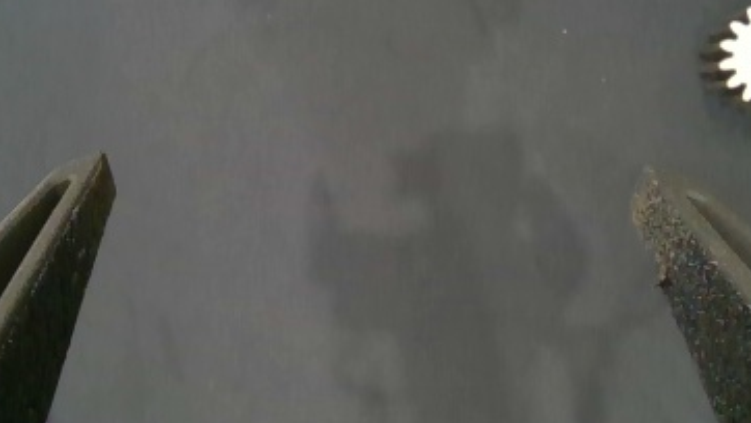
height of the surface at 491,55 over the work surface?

0.000 m

